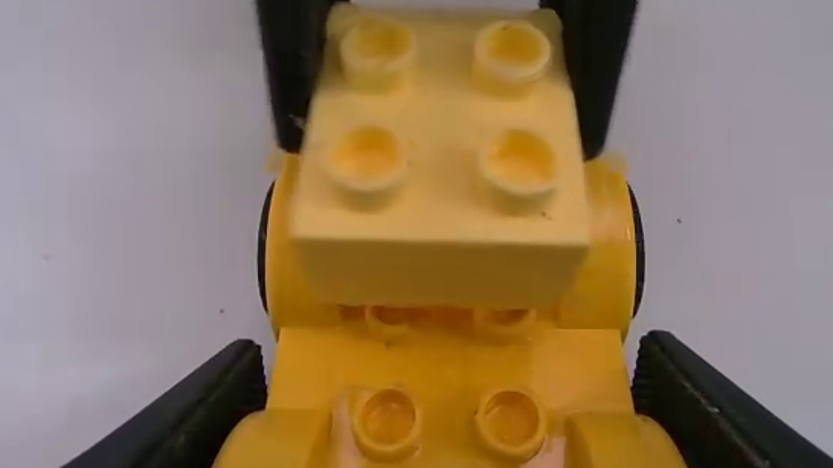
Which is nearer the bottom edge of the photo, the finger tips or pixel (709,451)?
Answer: pixel (709,451)
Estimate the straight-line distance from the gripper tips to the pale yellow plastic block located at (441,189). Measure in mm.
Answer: approx 39 millimeters
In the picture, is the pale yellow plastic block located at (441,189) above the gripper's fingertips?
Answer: yes
